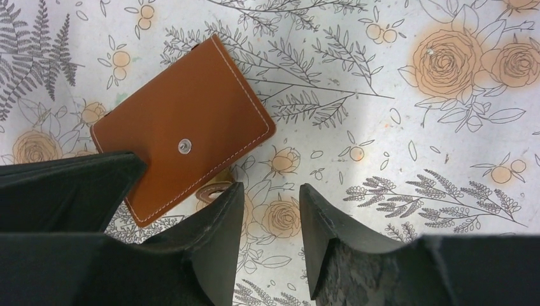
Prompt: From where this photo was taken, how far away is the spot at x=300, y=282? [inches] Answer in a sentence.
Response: From where the picture was taken, the spot at x=300, y=282 is about 7.4 in away.

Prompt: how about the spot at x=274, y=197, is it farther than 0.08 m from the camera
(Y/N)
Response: Y

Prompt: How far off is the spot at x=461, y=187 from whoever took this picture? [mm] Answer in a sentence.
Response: From where the picture was taken, the spot at x=461, y=187 is about 173 mm away.

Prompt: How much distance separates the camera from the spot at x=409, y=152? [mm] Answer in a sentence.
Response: The estimated depth of the spot at x=409, y=152 from the camera is 175 mm.

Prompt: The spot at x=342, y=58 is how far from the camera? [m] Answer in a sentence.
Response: From the lens, the spot at x=342, y=58 is about 0.174 m away.

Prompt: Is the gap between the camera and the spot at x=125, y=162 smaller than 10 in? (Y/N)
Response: Y

